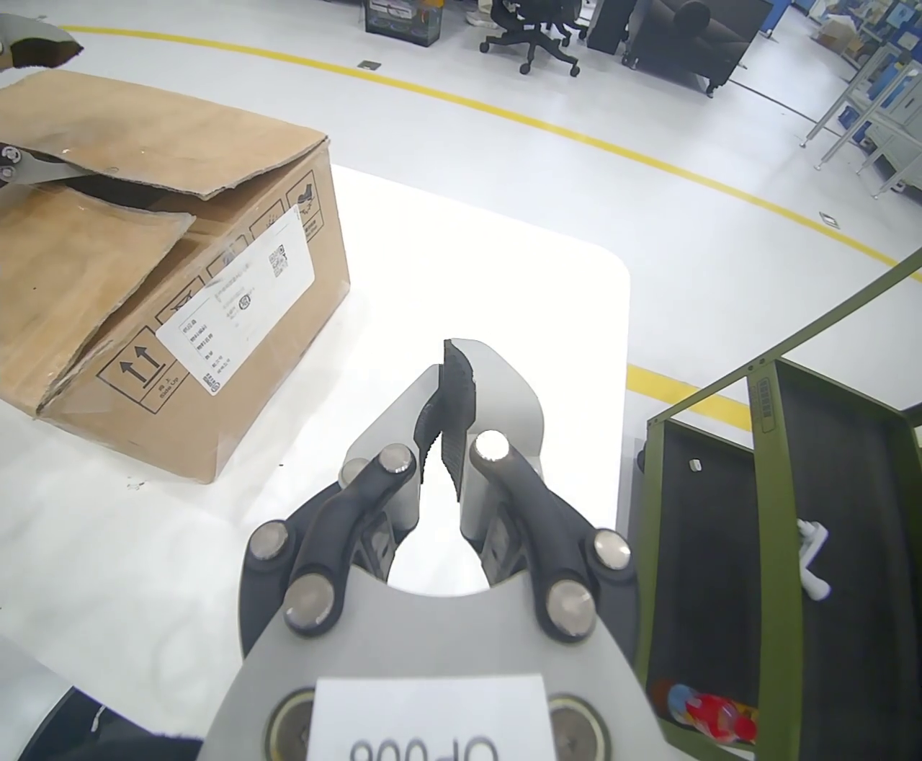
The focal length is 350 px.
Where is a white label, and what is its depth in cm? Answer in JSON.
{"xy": [238, 298], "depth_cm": 22.8}
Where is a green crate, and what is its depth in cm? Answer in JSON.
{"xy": [775, 549], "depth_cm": 46.5}
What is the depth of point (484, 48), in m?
2.151
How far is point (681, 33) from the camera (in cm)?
214.2
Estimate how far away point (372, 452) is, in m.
0.092
